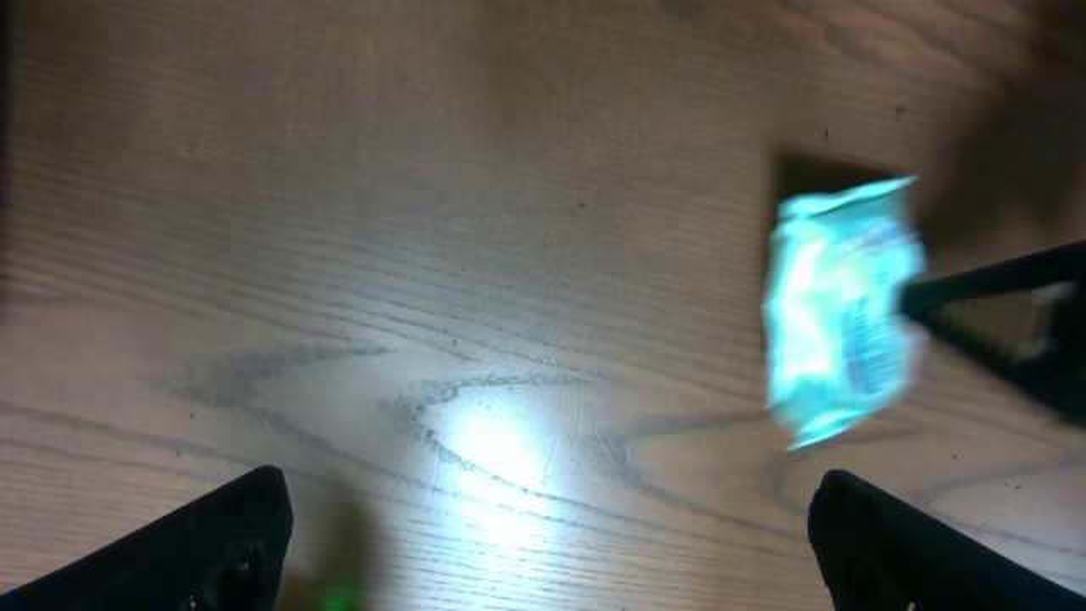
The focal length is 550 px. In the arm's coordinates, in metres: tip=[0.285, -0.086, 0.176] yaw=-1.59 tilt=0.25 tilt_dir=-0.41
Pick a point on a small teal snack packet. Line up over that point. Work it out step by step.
Small teal snack packet: pixel (845, 252)
Where the gripper would land: (510, 288)
Gap right in the image ~ 0.170 m
Gap up in the image ~ 0.019 m
Image right, in the arm's axes = (cos(yaw), sin(yaw)) = (cos(-1.59), sin(-1.59)) = (-0.019, -1.000)
Image up, in the arm's axes = (-sin(yaw), cos(yaw)) = (1.000, -0.019)
Move = gap right * image right + gap up * image up = 0.170 * (-0.019, -1.000) + 0.019 * (1.000, -0.019) = (0.016, -0.170) m
Goal = tip + move = (0.285, -0.086) + (0.016, -0.170) = (0.301, -0.256) m
Length of the move = sqrt(0.016**2 + (-0.170)**2) = 0.171 m
Lined up before moving (within 0.02 m)? 0.171 >= 0.02, so no
